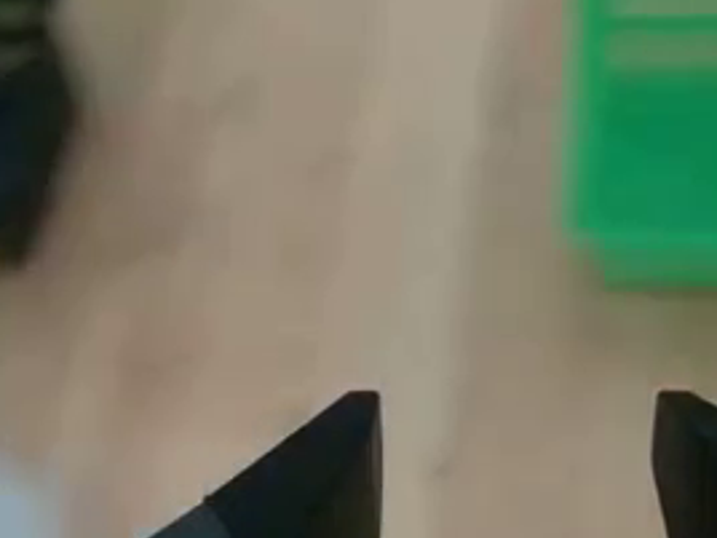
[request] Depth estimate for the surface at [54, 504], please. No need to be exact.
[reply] approx. 31cm
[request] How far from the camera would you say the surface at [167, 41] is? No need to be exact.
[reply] approx. 39cm
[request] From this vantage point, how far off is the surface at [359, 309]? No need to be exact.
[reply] approx. 32cm
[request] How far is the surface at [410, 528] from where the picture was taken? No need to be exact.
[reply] approx. 28cm
